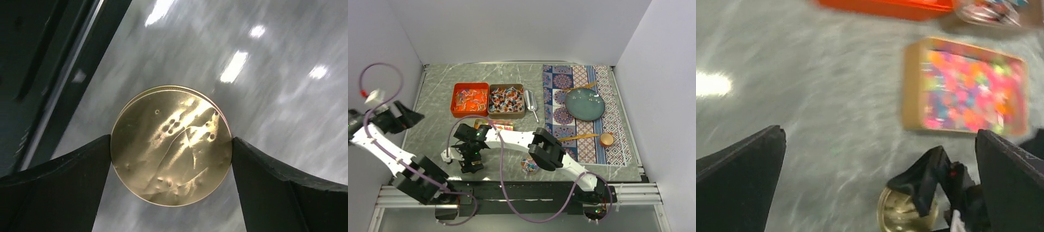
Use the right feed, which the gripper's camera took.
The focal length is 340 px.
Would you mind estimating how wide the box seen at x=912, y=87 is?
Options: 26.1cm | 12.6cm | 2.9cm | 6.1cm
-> 12.6cm
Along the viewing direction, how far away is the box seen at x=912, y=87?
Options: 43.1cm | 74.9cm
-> 43.1cm
